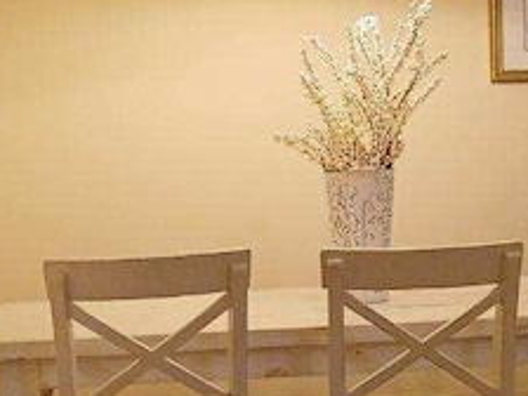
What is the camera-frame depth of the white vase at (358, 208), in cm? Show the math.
Edge pixels: (358, 168), (358, 249)
Physical size across the line of sight ≈ 19.0 cm
Size in the image = 249 - 168 = 81 px
Focal length ≈ 1370 px
Distance from the camera = focal length * physical size / size in the image = 1370 * 19.0 / 81 = 321.4 cm
